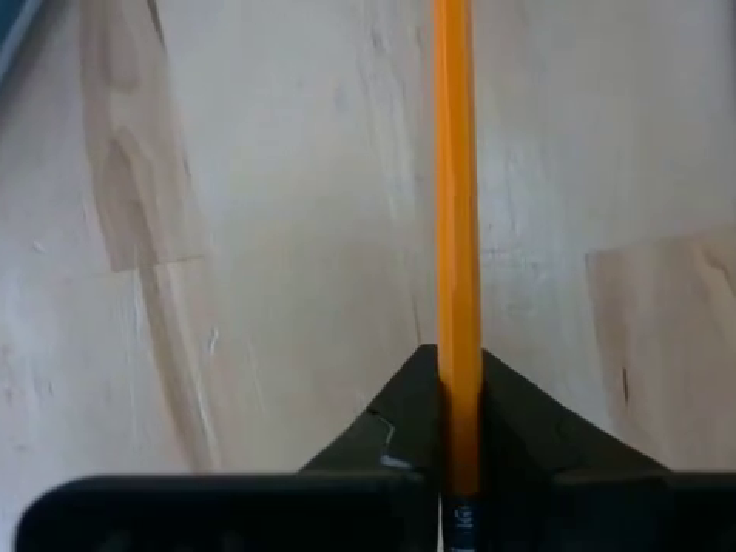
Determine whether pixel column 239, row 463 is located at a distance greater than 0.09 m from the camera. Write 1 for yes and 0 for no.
1
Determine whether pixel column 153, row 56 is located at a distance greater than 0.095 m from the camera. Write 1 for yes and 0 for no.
1
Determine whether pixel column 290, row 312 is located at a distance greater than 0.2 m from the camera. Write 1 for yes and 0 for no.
0
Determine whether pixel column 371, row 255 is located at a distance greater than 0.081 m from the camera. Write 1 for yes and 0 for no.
1
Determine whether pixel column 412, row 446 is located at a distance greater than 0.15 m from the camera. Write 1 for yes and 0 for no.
0
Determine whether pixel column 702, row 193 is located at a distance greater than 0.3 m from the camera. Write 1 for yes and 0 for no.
0
